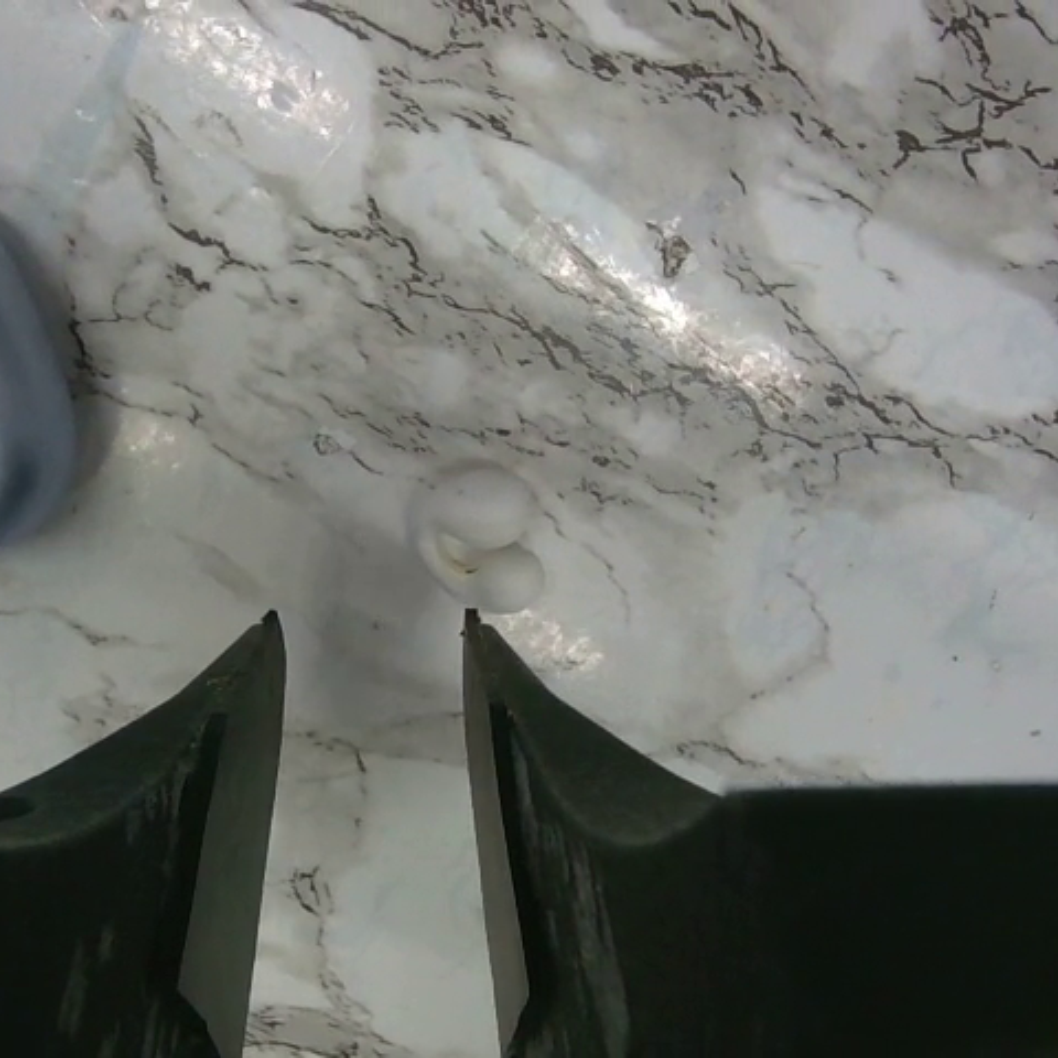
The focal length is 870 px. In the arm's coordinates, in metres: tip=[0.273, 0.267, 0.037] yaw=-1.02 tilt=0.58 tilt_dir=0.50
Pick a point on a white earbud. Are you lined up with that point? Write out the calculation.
White earbud: at (472, 516)
Where the gripper would land: (372, 601)
Offset right in the image ≈ 0.020 m
Offset up in the image ≈ 0.017 m
Image right, in the arm's axes = (cos(yaw), sin(yaw)) = (cos(-1.02), sin(-1.02)) = (0.523, -0.852)
Image up, in the arm's axes = (-sin(yaw), cos(yaw)) = (0.852, 0.523)
Move = offset right × image right + offset up × image up = 0.020 × (0.523, -0.852) + 0.017 × (0.852, 0.523) = (0.025, -0.008) m
Goal = tip + move = (0.273, 0.267) + (0.025, -0.008) = (0.298, 0.259) m
Distance to move = √(0.025² + (-0.008)²) = 0.026 m
Lined up (within 0.02 m)? 0.026 ≥ 0.02, so no
